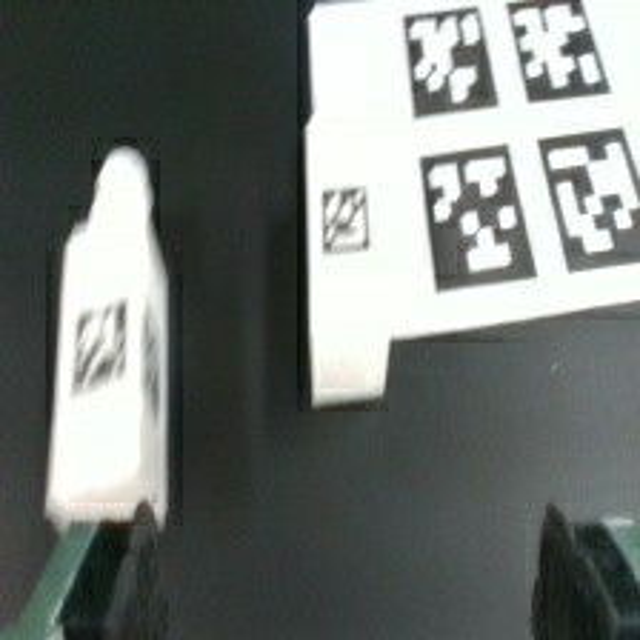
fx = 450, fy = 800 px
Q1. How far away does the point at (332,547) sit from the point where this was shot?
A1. 6.8 inches from the camera.

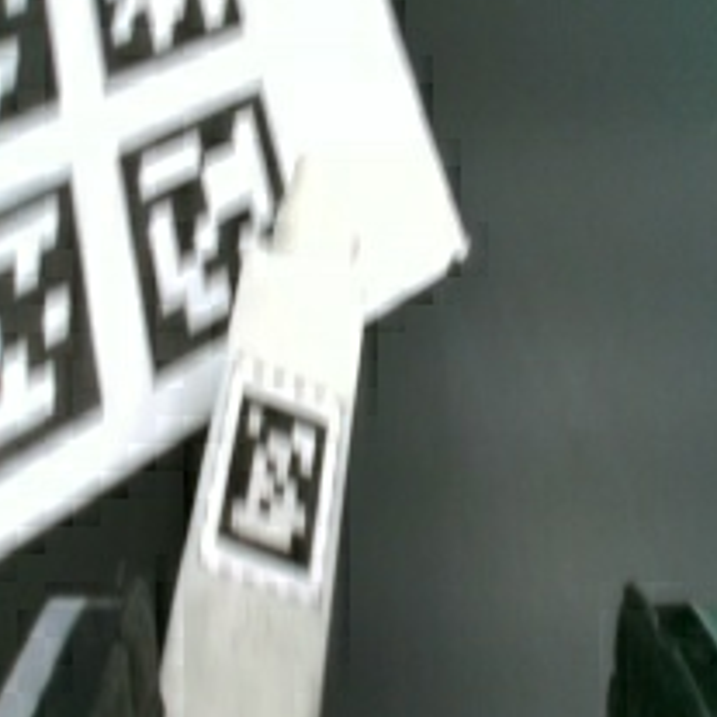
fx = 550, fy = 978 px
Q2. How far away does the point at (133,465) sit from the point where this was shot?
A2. 5.7 inches from the camera.

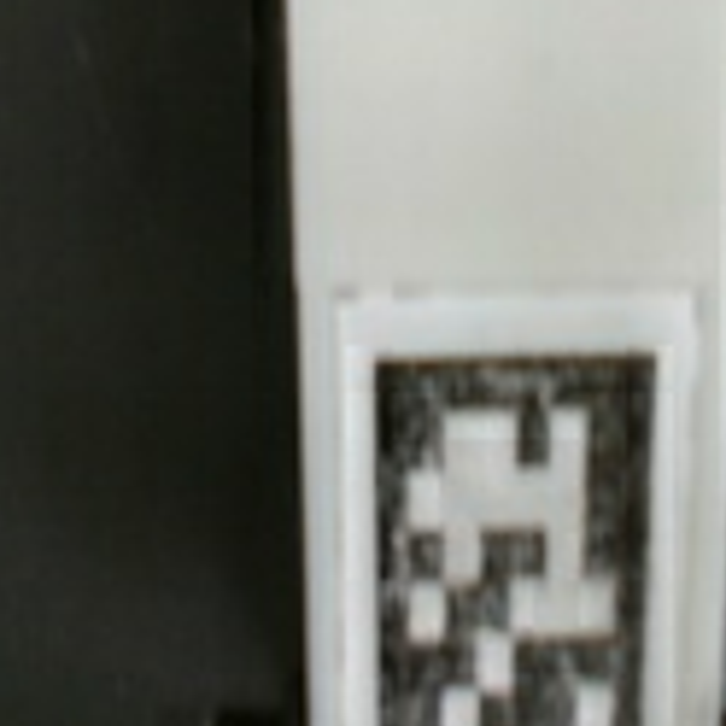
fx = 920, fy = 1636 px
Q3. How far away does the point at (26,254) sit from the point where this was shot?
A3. 3.6 inches from the camera.

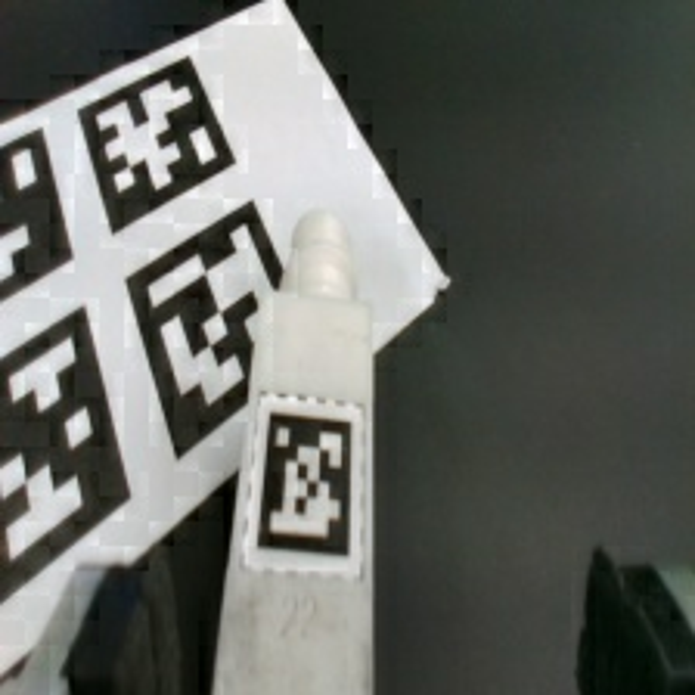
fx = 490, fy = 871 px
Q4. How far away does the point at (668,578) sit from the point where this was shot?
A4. 3.0 inches from the camera.

